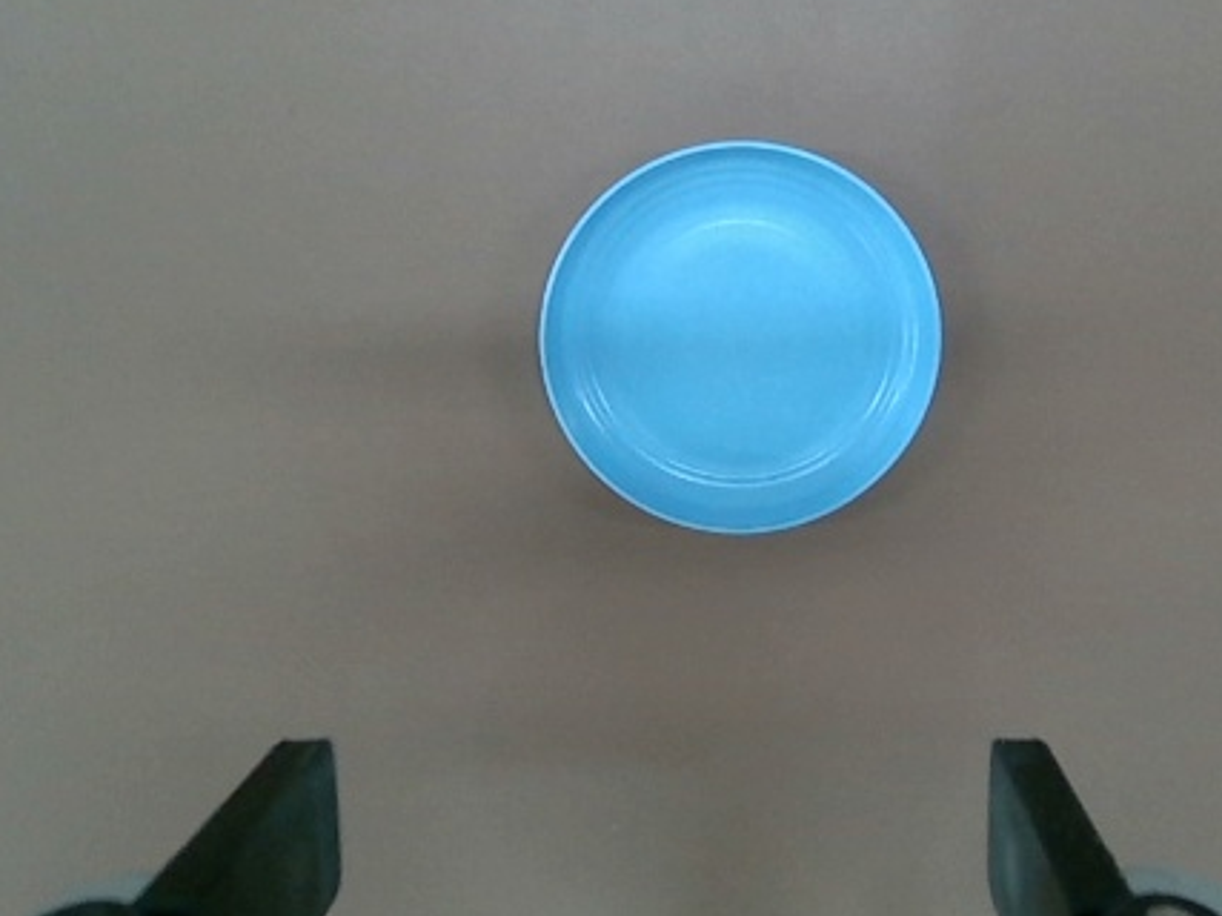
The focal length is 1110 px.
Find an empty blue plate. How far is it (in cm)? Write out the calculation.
Pixel: (742, 342)
Opposite edges: (599, 479), (880, 198)
Span in the image = √((880 - 599)² + (479 - 198)²) = 397 px
True span ≈ 19.8 cm
Distance = focal length · true span / span in the image = 1110 · 19.8 / 397 = 55.4 cm
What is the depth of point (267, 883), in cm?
12.9
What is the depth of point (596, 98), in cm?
54.7
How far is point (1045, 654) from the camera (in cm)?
61.5
